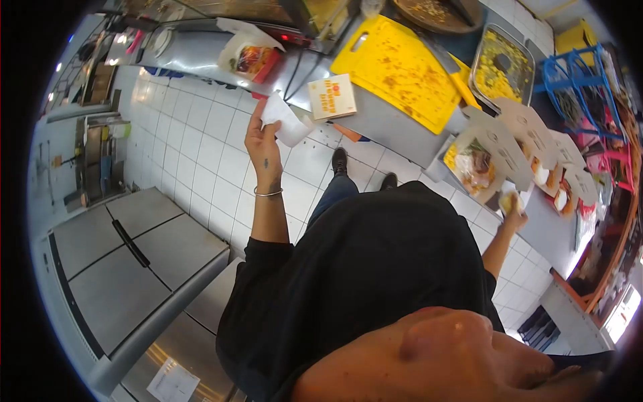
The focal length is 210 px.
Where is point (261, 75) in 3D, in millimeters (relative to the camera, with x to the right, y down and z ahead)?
(-257, -383, 514)

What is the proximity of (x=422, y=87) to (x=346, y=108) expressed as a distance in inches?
8.52

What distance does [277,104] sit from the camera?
0.34 meters

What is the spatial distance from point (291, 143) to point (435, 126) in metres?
0.37

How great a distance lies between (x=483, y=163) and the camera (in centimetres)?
45.1

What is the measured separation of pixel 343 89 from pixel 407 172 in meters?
1.01

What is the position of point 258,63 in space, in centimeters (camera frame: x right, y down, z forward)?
(-24.8, -39.5, 46.2)

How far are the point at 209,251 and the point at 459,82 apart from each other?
1973 mm

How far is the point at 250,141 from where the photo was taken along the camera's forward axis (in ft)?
1.06

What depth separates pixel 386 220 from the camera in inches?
9.70

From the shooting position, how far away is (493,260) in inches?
15.44

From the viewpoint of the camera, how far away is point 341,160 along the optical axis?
1.36 metres

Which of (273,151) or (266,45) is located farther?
(266,45)

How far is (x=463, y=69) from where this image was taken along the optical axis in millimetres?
419

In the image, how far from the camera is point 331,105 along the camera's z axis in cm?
47.5

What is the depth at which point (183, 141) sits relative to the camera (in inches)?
61.99

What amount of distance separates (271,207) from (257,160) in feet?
0.29

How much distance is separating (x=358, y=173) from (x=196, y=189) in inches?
63.65

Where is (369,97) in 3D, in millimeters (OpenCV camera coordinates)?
(68, -271, 498)
